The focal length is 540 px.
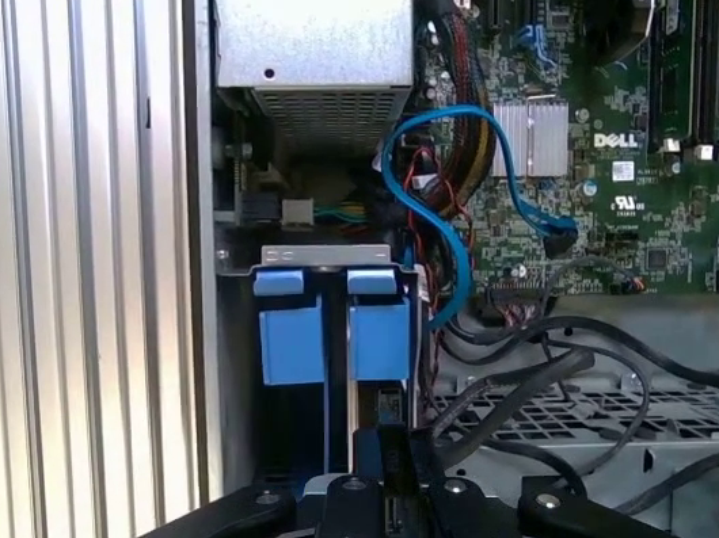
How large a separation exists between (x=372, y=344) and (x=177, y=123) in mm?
218

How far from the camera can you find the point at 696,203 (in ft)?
1.071

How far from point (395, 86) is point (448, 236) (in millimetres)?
68

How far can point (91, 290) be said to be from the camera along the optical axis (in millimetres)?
329

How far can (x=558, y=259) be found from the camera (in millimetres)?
325

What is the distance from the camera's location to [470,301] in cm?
32.8

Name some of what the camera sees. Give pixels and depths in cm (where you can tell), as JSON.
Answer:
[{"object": "black disk wire", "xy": [513, 386]}, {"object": "perforated cage", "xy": [565, 418], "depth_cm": 28.6}, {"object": "blue cable", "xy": [460, 264]}]

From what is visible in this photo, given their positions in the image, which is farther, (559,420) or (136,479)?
(136,479)

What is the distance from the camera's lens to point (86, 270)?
0.328m

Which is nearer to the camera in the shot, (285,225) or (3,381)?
(285,225)

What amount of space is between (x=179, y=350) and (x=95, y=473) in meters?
0.097

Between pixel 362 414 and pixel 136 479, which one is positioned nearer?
pixel 362 414

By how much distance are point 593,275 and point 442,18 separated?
6.96 inches

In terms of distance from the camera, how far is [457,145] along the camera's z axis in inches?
10.28

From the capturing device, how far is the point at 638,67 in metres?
0.321

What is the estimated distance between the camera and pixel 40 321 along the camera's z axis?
1.072 ft

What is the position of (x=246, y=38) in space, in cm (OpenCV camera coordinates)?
(-3.5, -7.2, 16.9)

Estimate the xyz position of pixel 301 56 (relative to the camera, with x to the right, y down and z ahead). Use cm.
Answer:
(-1.8, -6.7, 17.1)
